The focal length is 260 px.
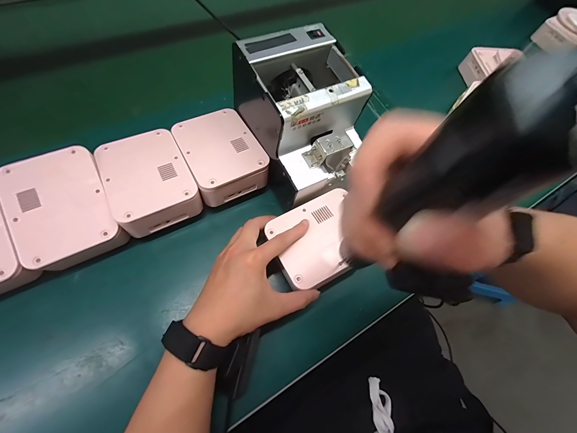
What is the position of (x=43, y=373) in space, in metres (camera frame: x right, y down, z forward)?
(-0.260, 0.166, 0.275)

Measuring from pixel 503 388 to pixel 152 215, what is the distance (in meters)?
1.355

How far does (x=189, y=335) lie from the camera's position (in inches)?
9.77

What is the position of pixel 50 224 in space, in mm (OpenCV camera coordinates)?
(-263, 9, 286)

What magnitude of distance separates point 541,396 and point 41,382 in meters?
1.385

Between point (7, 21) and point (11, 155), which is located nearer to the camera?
point (11, 155)

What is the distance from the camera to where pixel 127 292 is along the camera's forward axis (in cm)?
33.2

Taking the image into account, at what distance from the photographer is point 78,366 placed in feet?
0.924

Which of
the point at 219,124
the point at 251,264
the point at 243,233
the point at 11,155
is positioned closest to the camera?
the point at 251,264

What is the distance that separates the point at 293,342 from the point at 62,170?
353 millimetres

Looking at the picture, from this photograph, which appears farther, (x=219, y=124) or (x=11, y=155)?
(x=11, y=155)

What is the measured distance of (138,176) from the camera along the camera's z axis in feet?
1.055

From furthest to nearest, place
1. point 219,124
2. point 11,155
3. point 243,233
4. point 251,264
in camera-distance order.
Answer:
1. point 11,155
2. point 219,124
3. point 243,233
4. point 251,264

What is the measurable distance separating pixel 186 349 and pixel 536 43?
39.52 inches

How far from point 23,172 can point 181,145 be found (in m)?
0.175

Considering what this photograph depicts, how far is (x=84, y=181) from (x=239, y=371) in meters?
0.278

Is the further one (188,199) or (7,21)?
(7,21)

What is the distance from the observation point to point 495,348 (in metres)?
1.013

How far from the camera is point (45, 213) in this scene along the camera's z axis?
0.288 meters

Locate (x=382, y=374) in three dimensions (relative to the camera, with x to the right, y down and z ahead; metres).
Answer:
(0.151, 0.252, 0.425)

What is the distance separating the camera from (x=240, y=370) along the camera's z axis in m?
0.271

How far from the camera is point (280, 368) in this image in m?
0.334

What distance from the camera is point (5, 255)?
0.885 ft
